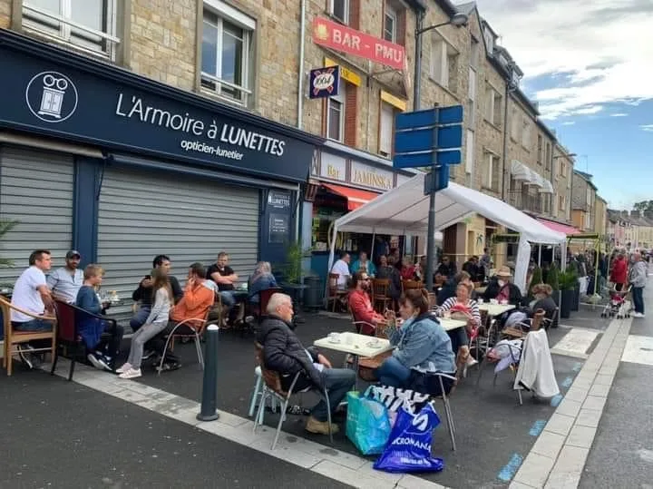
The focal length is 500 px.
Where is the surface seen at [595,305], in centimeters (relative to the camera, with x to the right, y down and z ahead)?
(792, 179, 1462)

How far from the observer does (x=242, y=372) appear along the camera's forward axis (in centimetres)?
612

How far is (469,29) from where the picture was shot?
21.0 meters

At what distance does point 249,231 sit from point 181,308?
15.3 feet

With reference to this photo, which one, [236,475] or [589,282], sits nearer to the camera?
[236,475]

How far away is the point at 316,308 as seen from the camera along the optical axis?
37.7 ft

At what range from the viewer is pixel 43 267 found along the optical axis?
5883 mm

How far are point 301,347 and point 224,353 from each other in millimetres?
3230

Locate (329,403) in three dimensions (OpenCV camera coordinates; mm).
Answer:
(27, 1366, 4270)

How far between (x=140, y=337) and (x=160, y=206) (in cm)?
361

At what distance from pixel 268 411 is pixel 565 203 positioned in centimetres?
4332

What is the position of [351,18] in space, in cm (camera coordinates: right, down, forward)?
(69, -627, 1378)

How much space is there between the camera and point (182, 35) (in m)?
8.74

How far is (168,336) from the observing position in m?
5.94

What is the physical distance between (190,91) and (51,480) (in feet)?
23.1

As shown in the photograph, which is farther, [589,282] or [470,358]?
[589,282]

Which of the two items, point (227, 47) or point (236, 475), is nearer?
point (236, 475)

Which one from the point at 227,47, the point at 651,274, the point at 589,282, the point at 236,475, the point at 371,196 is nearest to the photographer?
the point at 236,475

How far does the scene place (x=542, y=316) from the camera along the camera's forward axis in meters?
6.26

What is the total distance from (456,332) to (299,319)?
14.1ft

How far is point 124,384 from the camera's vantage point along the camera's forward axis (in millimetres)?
5379

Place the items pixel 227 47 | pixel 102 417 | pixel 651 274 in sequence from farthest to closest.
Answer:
pixel 651 274 > pixel 227 47 > pixel 102 417

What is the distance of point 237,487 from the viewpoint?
3.32 meters
